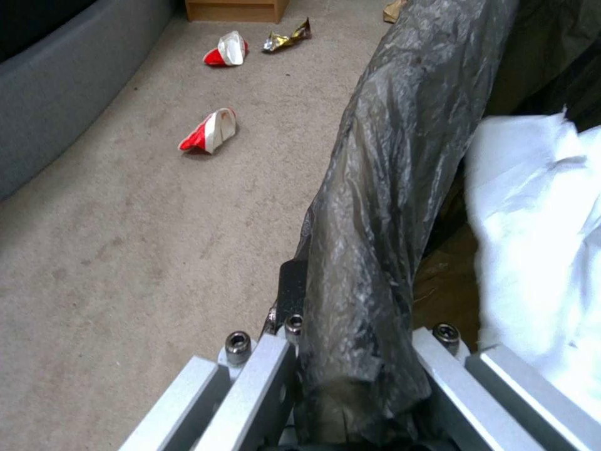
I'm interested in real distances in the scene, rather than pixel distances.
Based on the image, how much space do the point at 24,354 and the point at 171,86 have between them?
0.640 meters

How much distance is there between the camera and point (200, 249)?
1.934ft

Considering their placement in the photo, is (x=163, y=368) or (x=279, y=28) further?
(x=279, y=28)

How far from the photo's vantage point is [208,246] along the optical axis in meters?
0.594

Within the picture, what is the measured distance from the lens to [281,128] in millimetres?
812

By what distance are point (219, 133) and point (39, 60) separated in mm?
373

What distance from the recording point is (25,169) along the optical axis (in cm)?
65.1

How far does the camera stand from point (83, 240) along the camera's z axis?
59.1 centimetres

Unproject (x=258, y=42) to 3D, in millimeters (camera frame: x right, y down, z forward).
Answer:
(-148, -497, 1086)

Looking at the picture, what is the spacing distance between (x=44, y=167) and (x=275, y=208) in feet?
1.743

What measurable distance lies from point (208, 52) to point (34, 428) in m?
0.904

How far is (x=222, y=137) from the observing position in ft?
2.509

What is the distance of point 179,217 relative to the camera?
0.630 m

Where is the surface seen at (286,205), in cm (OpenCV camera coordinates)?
(-2.9, -3.9, 65.8)

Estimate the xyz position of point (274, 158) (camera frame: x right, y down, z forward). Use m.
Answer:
(-0.061, -0.129, 0.742)

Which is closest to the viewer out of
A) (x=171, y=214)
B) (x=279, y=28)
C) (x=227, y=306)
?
(x=227, y=306)

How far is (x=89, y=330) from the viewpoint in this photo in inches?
19.52

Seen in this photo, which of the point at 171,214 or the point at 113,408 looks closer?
the point at 113,408

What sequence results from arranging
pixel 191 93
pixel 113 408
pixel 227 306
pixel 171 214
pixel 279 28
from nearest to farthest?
pixel 113 408
pixel 227 306
pixel 171 214
pixel 191 93
pixel 279 28

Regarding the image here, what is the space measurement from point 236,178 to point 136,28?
54.3cm

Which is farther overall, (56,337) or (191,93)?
(191,93)

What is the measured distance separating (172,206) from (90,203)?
0.173m

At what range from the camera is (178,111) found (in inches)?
33.15
